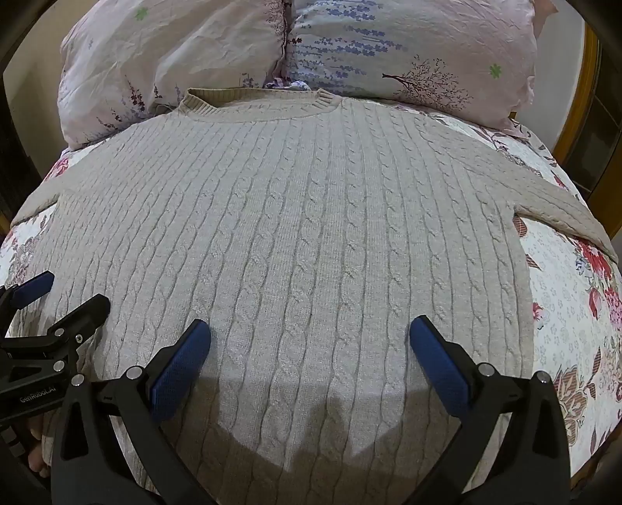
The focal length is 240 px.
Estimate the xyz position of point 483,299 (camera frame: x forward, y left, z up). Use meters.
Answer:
(0.111, -0.101, -0.027)

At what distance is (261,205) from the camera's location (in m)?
0.148

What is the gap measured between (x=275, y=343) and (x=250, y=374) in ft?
0.062

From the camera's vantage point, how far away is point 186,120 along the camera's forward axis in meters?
0.230

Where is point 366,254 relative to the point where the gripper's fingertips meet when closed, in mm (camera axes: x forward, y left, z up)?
(1, -30, 36)

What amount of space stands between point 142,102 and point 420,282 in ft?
1.393

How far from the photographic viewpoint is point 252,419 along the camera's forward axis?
84 millimetres

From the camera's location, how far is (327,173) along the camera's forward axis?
0.167 meters

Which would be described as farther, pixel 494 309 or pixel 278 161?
pixel 278 161

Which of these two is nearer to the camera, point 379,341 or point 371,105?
point 379,341

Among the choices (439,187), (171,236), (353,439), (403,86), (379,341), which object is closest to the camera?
(353,439)

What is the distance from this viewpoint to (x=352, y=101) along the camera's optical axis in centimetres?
25.1

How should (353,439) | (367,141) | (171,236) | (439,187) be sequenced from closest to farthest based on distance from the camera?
1. (353,439)
2. (171,236)
3. (439,187)
4. (367,141)

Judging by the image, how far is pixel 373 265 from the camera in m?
0.126

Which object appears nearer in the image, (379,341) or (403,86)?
(379,341)

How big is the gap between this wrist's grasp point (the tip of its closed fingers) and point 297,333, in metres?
0.024

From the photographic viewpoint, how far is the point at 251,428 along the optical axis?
0.266ft

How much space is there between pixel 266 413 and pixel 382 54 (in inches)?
14.06

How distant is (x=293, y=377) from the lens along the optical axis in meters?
0.095

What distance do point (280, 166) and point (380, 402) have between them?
0.164 m

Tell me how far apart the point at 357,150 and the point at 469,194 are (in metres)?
0.101

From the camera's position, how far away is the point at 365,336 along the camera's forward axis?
105 mm

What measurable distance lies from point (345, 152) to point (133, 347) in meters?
0.202

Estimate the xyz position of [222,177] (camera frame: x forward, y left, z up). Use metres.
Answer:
(0.164, 0.066, 0.057)

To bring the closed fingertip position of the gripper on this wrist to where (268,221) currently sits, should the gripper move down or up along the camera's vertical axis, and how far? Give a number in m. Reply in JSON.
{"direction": "up", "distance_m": 0.056}

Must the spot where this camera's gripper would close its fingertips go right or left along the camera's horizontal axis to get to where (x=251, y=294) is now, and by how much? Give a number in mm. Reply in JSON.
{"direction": "left", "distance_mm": 31}

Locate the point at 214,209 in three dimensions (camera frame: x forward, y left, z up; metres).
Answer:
(0.146, 0.063, 0.028)
